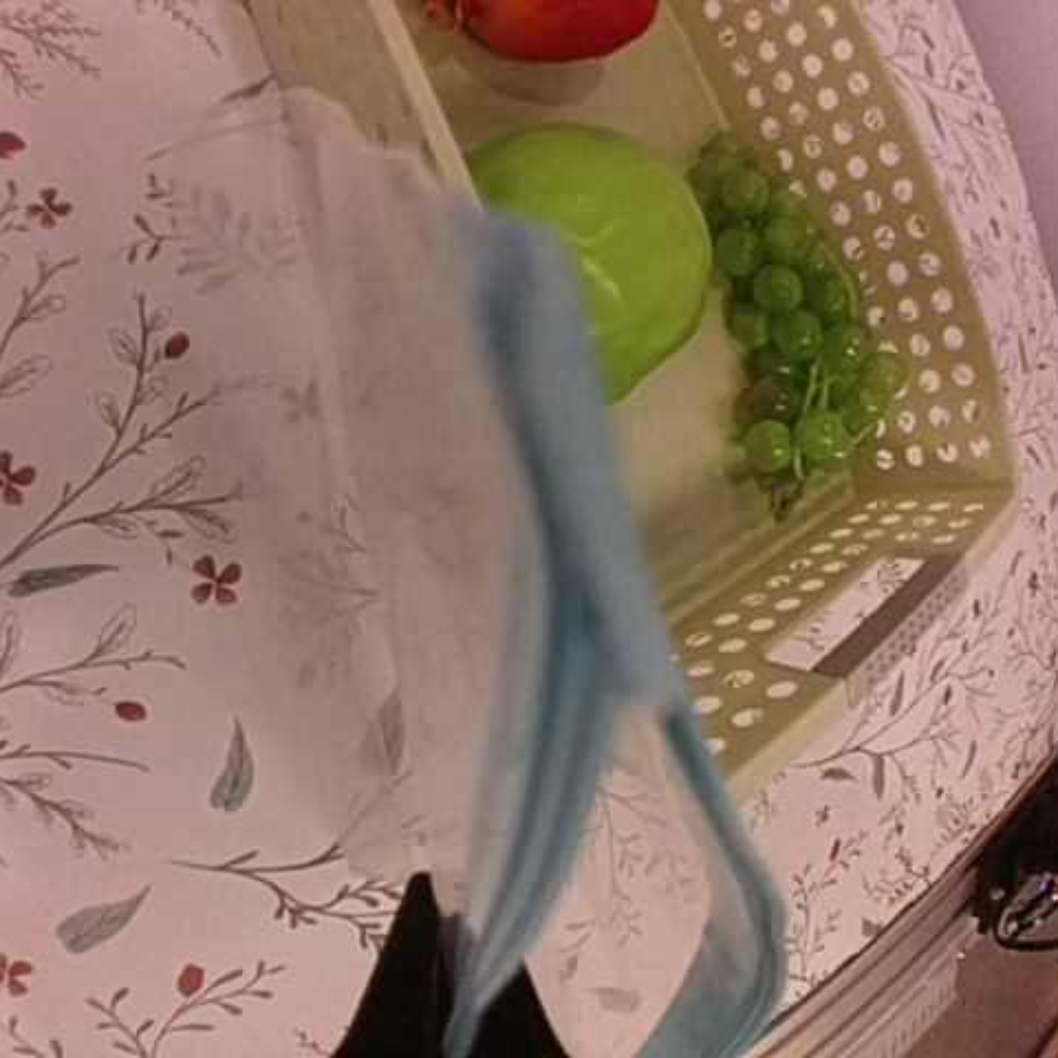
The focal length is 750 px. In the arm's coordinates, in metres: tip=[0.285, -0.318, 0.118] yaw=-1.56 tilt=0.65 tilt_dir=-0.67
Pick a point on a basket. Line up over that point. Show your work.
Basket: pixel (790, 618)
Where the gripper would land: (270, 725)
Gap right in the picture ≈ 0.154 m
Gap up in the picture ≈ 0.025 m
Picture right, in the arm's axes = (cos(yaw), sin(yaw)) = (cos(-1.56), sin(-1.56)) = (0.011, -1.000)
Picture up, in the arm's axes = (-sin(yaw), cos(yaw)) = (1.000, 0.011)
Move = gap right * picture right + gap up * picture up = 0.154 * (0.011, -1.000) + 0.025 * (1.000, 0.011) = (0.027, -0.154) m
Goal = tip + move = (0.285, -0.318) + (0.027, -0.154) = (0.312, -0.472) m
Length of the move = sqrt(0.027^2 + (-0.154)^2) = 0.156 m
Lined up before moving (within 0.02 m)? 0.156 >= 0.02, so no
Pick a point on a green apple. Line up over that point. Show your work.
Green apple: pixel (613, 197)
Where the gripper would land: (270, 725)
Gap right in the picture ≈ 0.061 m
Gap up in the picture ≈ 0.129 m
Picture right, in the arm's axes = (cos(yaw), sin(yaw)) = (cos(-1.56), sin(-1.56)) = (0.011, -1.000)
Picture up, in the arm's axes = (-sin(yaw), cos(yaw)) = (1.000, 0.011)
Move = gap right * picture right + gap up * picture up = 0.061 * (0.011, -1.000) + 0.129 * (1.000, 0.011) = (0.130, -0.060) m
Goal = tip + move = (0.285, -0.318) + (0.130, -0.060) = (0.415, -0.378) m
Length of the move = sqrt(0.130^2 + (-0.060)^2) = 0.143 m
Lined up before moving (within 0.02 m)? 0.143 >= 0.02, so no
